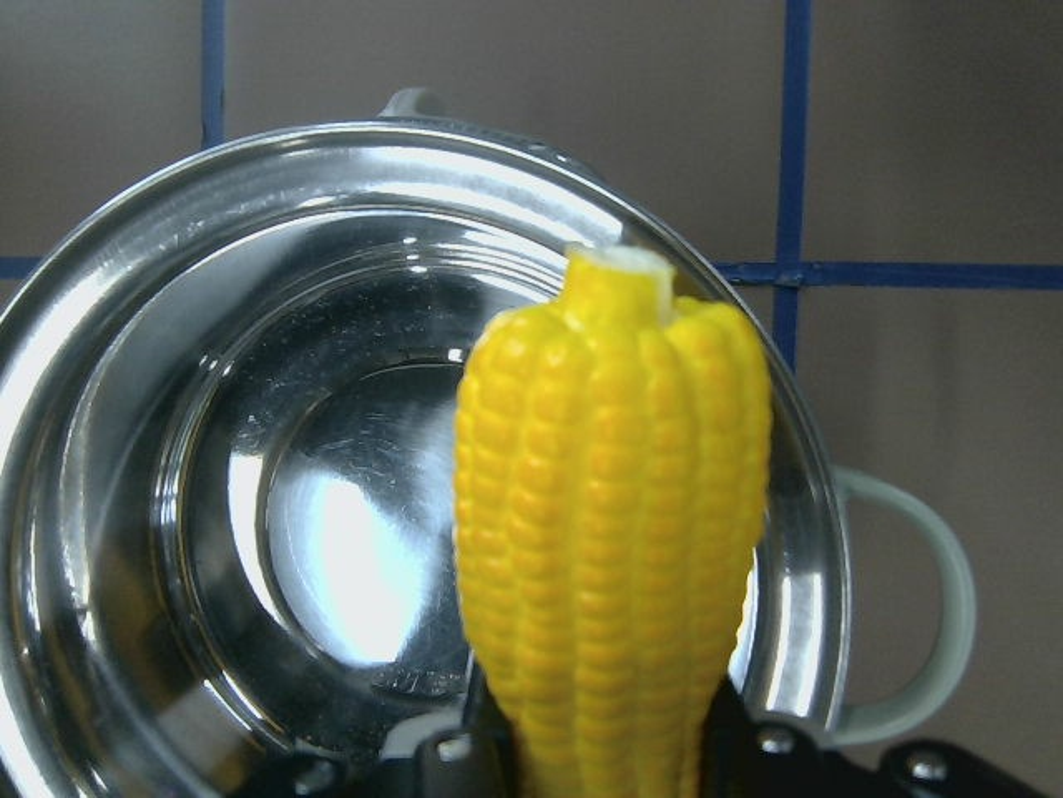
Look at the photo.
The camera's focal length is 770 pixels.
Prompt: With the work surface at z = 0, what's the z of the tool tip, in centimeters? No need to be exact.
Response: The tips are 16 centimeters up.

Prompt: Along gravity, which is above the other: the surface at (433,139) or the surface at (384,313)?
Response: It's the surface at (433,139).

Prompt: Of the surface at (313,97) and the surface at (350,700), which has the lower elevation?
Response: It's the surface at (313,97).

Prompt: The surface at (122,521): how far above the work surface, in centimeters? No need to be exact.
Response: It's 10 centimeters up.

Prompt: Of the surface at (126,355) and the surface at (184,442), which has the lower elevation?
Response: The surface at (184,442) is lower.

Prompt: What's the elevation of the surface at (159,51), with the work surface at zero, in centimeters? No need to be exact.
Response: It's 0 centimeters up.

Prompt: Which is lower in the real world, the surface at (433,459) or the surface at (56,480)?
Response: It's the surface at (433,459).

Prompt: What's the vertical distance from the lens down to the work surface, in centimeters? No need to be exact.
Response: The camera is at 32 centimeters.

